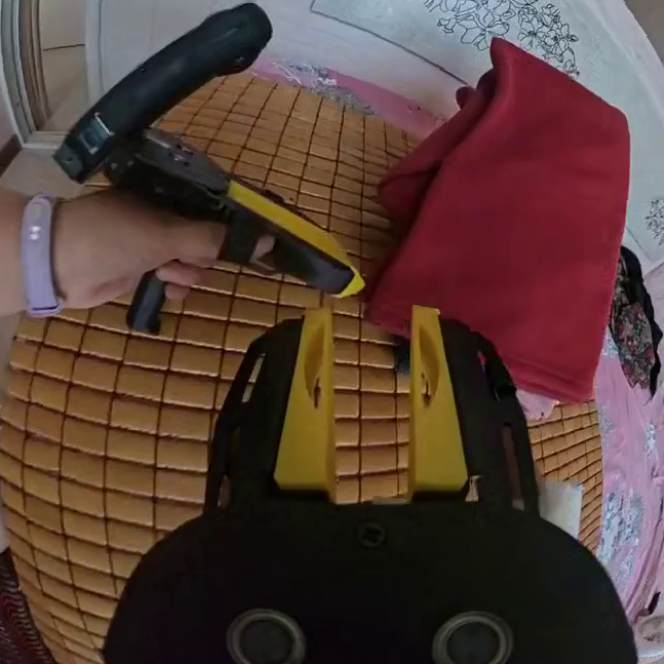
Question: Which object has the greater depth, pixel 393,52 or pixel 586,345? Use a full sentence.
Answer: Of pixel 393,52 and pixel 586,345, the more distant from the viewpoint is pixel 393,52.

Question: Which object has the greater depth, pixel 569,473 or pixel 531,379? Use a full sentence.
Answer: Of pixel 569,473 and pixel 531,379, the more distant from the viewpoint is pixel 569,473.

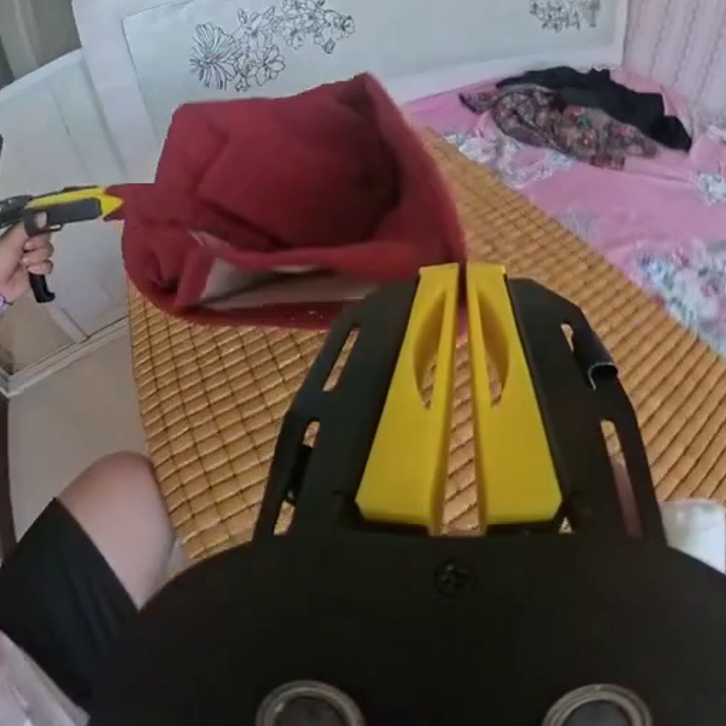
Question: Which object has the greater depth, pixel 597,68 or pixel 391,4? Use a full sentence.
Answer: Of pixel 597,68 and pixel 391,4, the more distant from the viewpoint is pixel 597,68.

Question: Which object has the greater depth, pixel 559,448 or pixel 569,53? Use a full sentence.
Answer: Of pixel 559,448 and pixel 569,53, the more distant from the viewpoint is pixel 569,53.

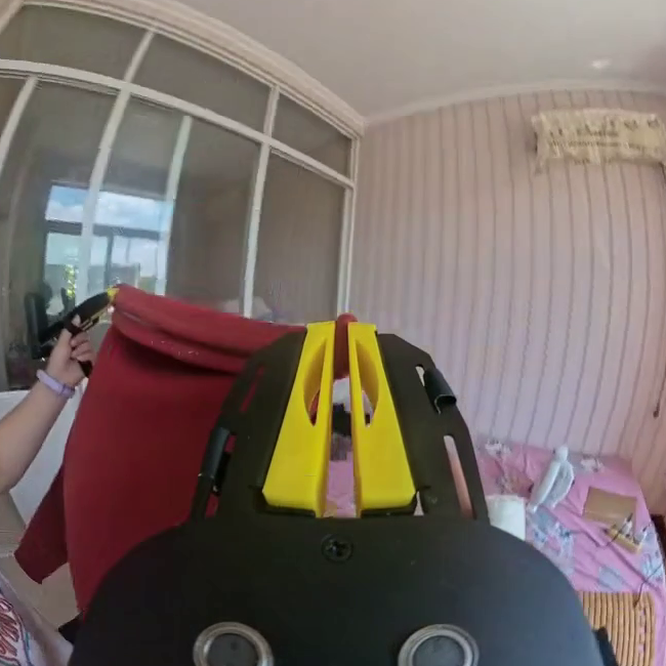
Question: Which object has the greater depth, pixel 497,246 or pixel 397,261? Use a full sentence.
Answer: Of pixel 497,246 and pixel 397,261, the more distant from the viewpoint is pixel 397,261.

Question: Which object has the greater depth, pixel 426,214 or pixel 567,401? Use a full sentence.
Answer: Of pixel 426,214 and pixel 567,401, the more distant from the viewpoint is pixel 426,214.

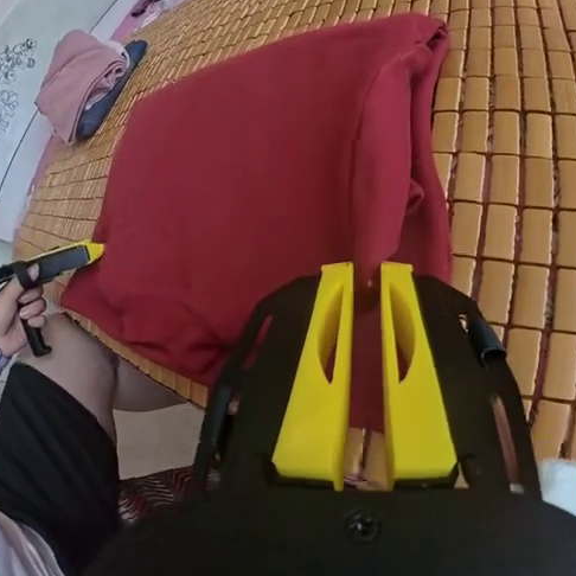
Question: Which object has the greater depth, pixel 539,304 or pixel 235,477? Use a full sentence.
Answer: Of pixel 539,304 and pixel 235,477, the more distant from the viewpoint is pixel 539,304.

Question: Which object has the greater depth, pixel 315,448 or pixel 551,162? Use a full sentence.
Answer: Of pixel 315,448 and pixel 551,162, the more distant from the viewpoint is pixel 551,162.

